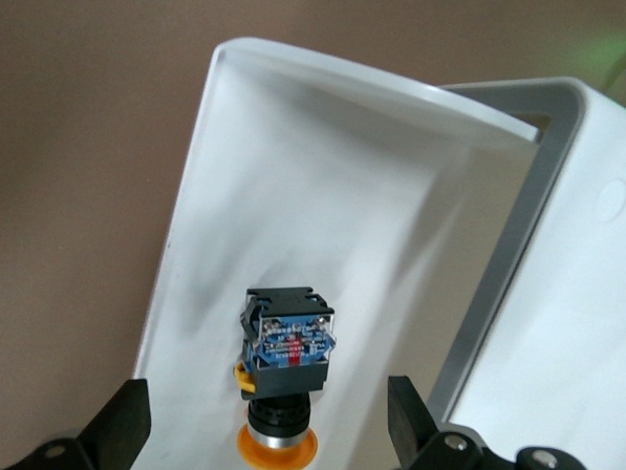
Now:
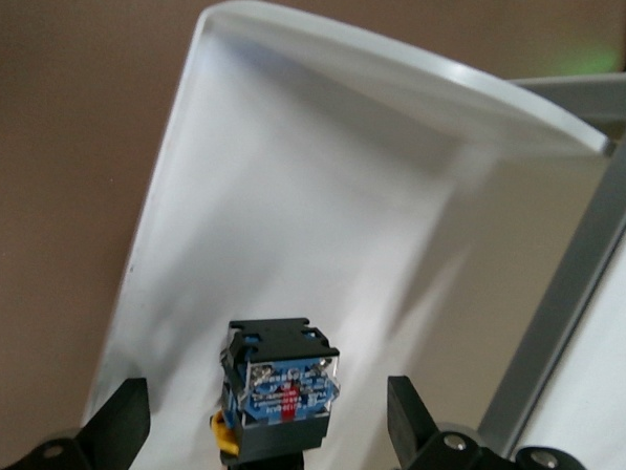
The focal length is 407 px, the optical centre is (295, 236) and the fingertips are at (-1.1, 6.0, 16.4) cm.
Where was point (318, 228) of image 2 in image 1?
[319, 212]
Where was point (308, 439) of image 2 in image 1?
[312, 381]
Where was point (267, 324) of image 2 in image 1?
[278, 291]
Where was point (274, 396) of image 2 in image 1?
[282, 345]
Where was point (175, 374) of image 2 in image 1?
[205, 331]
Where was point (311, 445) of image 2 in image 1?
[315, 387]
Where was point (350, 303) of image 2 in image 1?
[349, 275]
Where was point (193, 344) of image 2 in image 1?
[219, 307]
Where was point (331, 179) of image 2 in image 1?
[329, 172]
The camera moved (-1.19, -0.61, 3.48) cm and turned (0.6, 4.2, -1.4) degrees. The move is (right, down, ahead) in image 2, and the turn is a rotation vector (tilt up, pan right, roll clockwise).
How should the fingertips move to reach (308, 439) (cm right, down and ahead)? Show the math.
In image 1: (312, 381)
Lens distortion: small
With the camera's turn undone = (312, 381) rotated by (-0.6, -4.2, 1.4) degrees = (279, 386)
Disparity in y = 386 - 439 = -53 px
Pixels from centre = 386 - 236 = 150 px
Depth = (focal length · move down - pixels from centre · move ahead) / disparity = (407 · (-0.61) - 150 · 3.48) / (-53) = (-248.27 - 522) / (-53) = -770.27 / (-53) = 14.5 cm
Right of the camera = (x - centre x) · depth / focal length = (308 - 295) · 14.5 / 407 = 0.5 cm
Down from the camera = (y - centre y) · depth / focal length = (439 - 236) · 14.5 / 407 = 7.2 cm
From the fingertips = (right, down, depth) - fingertips = (0.5, 7.2, 14.5) - (-1.1, 6.0, 16.4) = (1.6, 1.2, -1.9) cm
Is that point where the fingertips would close? maybe
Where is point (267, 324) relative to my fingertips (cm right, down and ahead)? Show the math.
In image 1: (278, 291)
Lens distortion: small
With the camera's turn undone = (278, 291) rotated by (-0.6, -4.2, 1.4) degrees = (247, 295)
Disparity in y = 295 - 324 = -29 px
Pixels from centre = 295 - 236 = 59 px
Depth = (focal length · move down - pixels from centre · move ahead) / disparity = (407 · (-0.61) - 59 · 3.48) / (-29) = (-248.27 - 205.32) / (-29) = -453.59 / (-29) = 15.6 cm
Right of the camera = (x - centre x) · depth / focal length = (267 - 295) · 15.6 / 407 = -1.1 cm
Down from the camera = (y - centre y) · depth / focal length = (324 - 236) · 15.6 / 407 = 3.4 cm
From the fingertips = (right, down, depth) - fingertips = (-1.1, 3.4, 15.6) - (-1.1, 6.0, 16.4) = (0.0, -2.6, -0.8) cm
Is that point where the fingertips would close? no
